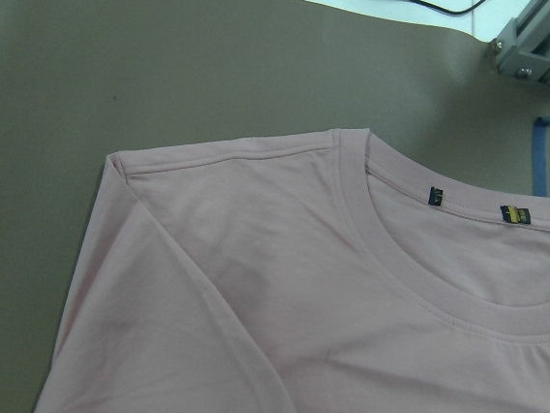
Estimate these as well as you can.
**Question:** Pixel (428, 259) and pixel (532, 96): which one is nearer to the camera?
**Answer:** Pixel (428, 259).

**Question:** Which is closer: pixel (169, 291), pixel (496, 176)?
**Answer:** Pixel (169, 291).

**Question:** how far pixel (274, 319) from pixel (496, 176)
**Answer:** About 17.3 cm.

